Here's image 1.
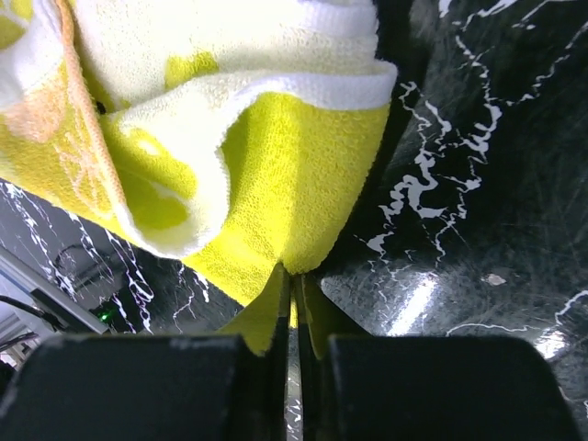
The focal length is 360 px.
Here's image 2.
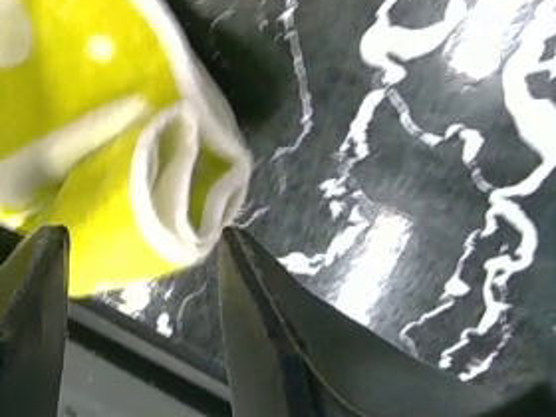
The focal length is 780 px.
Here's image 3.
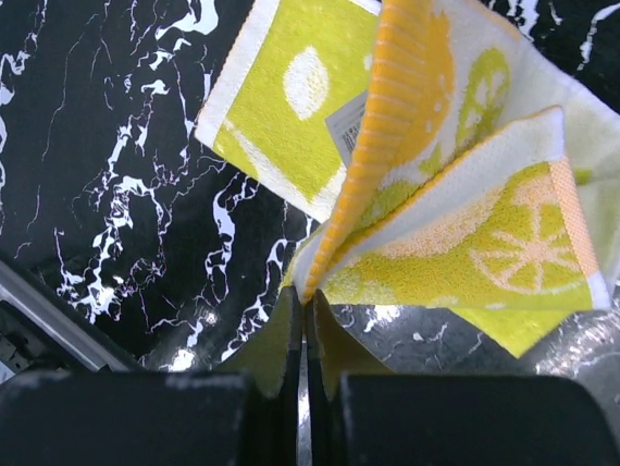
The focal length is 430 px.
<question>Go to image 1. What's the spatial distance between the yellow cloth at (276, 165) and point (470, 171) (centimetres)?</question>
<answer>5.3 cm</answer>
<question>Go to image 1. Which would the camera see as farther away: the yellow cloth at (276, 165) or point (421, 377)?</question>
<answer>the yellow cloth at (276, 165)</answer>
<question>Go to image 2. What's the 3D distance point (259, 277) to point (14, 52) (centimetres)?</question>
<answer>19.3 cm</answer>
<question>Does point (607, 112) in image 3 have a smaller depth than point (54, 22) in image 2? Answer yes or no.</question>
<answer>yes</answer>
